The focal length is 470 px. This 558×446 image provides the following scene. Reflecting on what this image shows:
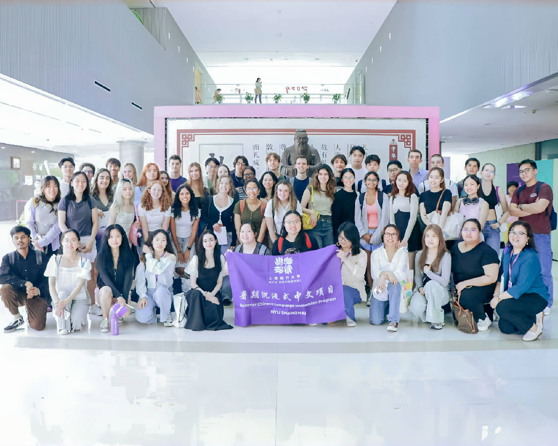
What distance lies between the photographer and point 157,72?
1435 centimetres

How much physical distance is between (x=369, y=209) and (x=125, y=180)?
2.58 m

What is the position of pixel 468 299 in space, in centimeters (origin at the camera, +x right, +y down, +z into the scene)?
(175, 71, 436)

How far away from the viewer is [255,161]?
282 inches

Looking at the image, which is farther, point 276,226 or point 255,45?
point 255,45

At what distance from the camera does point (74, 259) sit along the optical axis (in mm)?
4375

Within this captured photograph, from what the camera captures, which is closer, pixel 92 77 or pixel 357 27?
pixel 92 77

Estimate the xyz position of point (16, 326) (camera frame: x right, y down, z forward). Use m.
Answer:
(-2.44, 0.96, 4.38)

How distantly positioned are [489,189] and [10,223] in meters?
15.6

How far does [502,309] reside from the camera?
165 inches

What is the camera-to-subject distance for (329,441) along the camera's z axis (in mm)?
2438

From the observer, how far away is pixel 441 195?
4.96 m

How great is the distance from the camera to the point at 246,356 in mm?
3646

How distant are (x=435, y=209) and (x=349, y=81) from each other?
1672 cm

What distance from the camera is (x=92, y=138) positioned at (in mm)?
14609

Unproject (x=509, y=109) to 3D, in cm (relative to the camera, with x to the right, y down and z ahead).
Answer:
(422, -208, 862)

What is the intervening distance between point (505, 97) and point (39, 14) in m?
7.71

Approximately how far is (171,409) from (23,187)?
16.0m

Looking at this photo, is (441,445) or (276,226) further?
(276,226)

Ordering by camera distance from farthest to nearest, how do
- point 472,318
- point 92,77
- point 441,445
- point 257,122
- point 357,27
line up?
point 357,27, point 92,77, point 257,122, point 472,318, point 441,445

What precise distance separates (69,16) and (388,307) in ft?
26.0

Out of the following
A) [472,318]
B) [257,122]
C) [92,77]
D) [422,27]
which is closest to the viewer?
[472,318]

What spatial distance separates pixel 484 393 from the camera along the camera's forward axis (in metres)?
2.97
